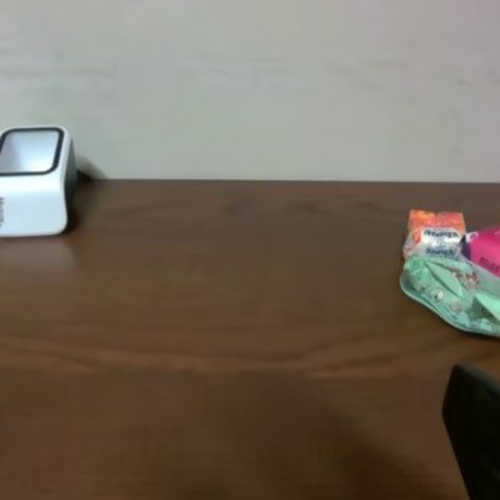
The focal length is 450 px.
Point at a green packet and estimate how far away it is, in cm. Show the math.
Position in the image: (482, 303)
Opposite edges: (467, 331), (492, 275)
Size in the image = √((492 - 467)² + (331 - 275)²) = 61 px
Real size ≈ 4.7 cm
Distance from the camera = focal length × real size / size in the image = 450 × 4.7 / 61 = 34.7 cm
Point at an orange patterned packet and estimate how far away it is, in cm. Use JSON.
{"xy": [436, 228], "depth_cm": 43.5}
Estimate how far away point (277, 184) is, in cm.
60.9
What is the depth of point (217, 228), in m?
0.507
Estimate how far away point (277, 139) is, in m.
0.590
